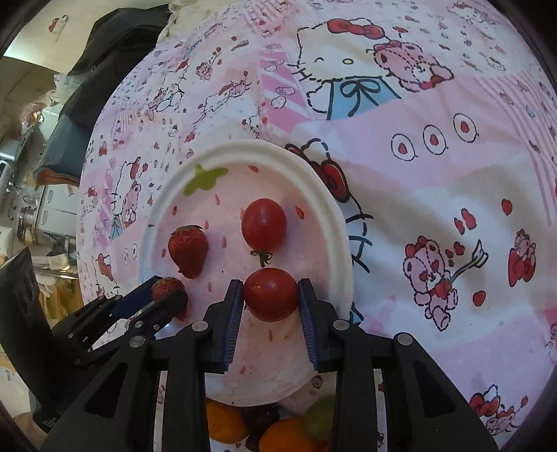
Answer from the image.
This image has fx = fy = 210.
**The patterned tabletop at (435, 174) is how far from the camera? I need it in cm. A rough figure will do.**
Approximately 8 centimetres.

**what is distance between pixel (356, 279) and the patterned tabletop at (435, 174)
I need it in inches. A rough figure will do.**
About 3 inches.

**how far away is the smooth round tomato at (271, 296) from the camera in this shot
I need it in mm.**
Roughly 111 millimetres.

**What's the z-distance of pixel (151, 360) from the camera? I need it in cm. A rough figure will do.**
Estimated at 6 centimetres.

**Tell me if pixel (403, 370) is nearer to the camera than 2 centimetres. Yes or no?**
No

